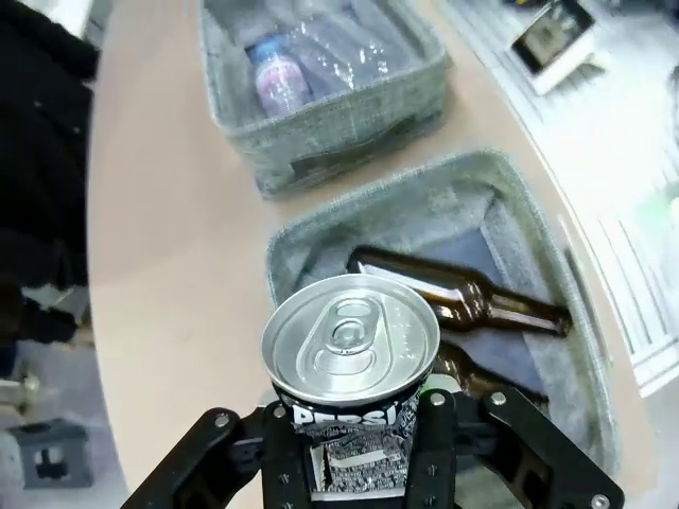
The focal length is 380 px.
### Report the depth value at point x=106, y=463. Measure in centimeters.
142.7

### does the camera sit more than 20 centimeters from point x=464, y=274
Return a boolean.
true

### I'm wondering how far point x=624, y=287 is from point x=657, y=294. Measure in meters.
0.053

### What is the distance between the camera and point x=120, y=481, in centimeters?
138.2

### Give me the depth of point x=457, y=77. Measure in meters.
0.389

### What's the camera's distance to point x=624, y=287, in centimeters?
40.6

